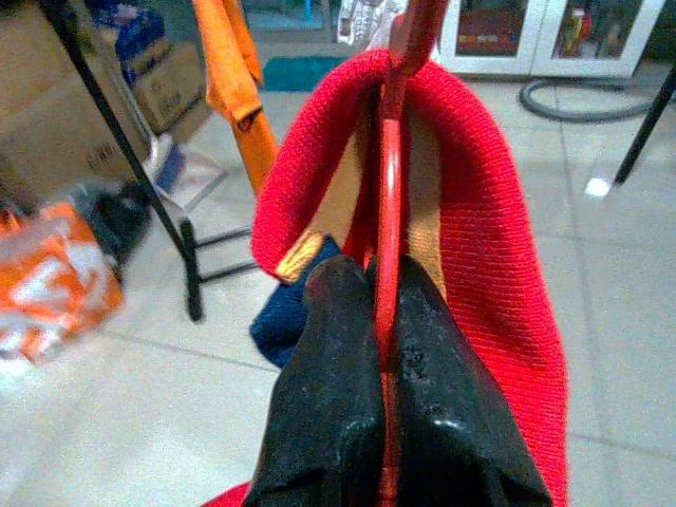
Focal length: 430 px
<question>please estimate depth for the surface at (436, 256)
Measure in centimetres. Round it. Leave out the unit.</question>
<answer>10</answer>
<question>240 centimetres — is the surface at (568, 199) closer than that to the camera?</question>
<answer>Yes</answer>
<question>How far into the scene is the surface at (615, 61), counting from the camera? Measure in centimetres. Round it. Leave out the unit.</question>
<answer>135</answer>
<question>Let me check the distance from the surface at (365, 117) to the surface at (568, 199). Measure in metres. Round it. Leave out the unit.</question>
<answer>1.21</answer>
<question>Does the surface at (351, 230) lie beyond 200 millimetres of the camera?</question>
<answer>No</answer>
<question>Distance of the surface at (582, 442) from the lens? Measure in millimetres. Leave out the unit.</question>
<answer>780</answer>
